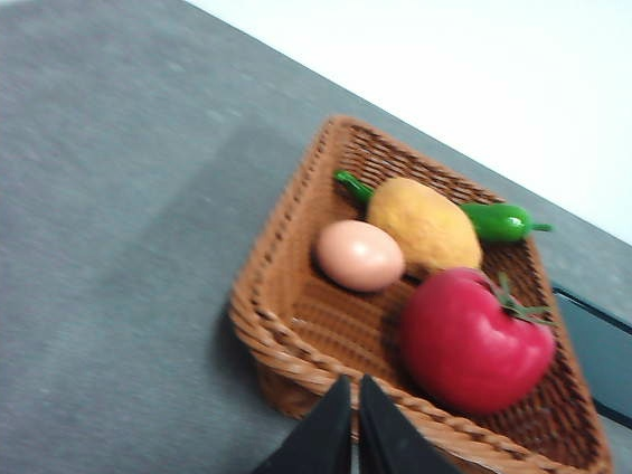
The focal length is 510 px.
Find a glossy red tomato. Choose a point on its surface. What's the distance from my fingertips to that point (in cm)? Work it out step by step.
Where the fingertips would meet: at (359, 390), depth: about 12.3 cm
Glossy red tomato: at (477, 358), depth: about 25.0 cm
Forward = object depth - fingertip depth = 25.0 - 12.3 = 12.7 cm
Right of the fingertips: about 5.9 cm
Down from the fingertips: about 1.4 cm
Total distance = sqrt(forward^2 + right^2 + down^2) = sqrt(12.7^2 + 5.9^2 + 1.4^2) = 14.1 cm
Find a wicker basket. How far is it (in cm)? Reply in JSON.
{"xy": [308, 330], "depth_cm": 28.7}
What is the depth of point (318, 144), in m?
0.351
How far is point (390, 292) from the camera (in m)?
0.355
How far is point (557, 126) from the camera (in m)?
0.712
